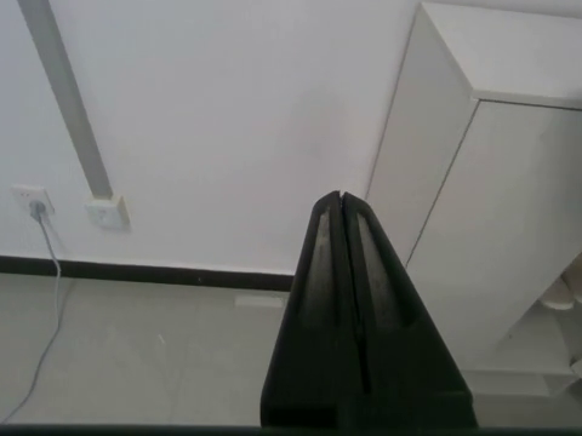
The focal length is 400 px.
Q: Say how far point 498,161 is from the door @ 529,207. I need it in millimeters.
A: The Euclidean distance from point 498,161 to the door @ 529,207 measures 109 mm.
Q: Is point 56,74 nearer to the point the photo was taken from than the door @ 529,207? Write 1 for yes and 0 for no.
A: 0
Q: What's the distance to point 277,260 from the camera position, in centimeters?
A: In camera coordinates, point 277,260 has a depth of 116 cm.
